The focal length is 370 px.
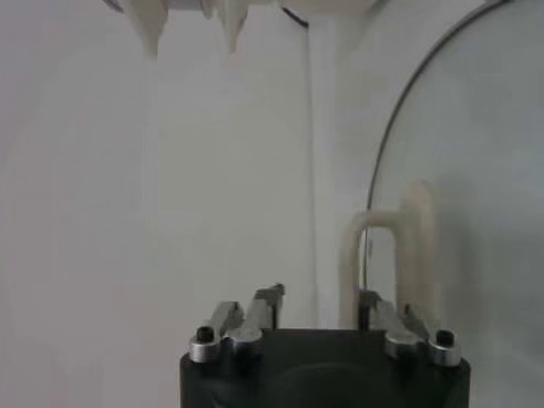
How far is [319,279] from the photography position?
564 millimetres

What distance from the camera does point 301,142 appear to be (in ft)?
1.966

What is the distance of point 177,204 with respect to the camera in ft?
1.876

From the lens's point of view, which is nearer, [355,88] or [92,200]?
[355,88]

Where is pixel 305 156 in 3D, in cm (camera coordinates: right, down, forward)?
(5.5, -7.7, 59.7)

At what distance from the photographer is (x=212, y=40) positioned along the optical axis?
59.9 centimetres

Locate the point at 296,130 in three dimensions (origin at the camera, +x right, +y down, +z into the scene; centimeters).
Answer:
(4.1, -12.0, 60.0)

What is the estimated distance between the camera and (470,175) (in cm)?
19.7

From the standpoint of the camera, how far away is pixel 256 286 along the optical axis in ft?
1.874

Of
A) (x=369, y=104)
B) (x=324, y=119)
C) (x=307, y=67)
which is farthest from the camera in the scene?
(x=307, y=67)

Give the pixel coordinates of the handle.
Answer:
[421,223]

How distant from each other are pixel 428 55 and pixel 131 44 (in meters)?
0.507

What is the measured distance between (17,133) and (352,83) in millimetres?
495

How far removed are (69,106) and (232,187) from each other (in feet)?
0.884

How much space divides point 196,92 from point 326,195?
269 mm

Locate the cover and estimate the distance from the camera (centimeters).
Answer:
(522, 223), 16.3 centimeters

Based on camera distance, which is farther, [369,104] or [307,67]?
[307,67]

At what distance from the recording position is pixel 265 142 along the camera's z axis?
59.4cm

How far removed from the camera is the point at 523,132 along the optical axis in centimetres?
16.3
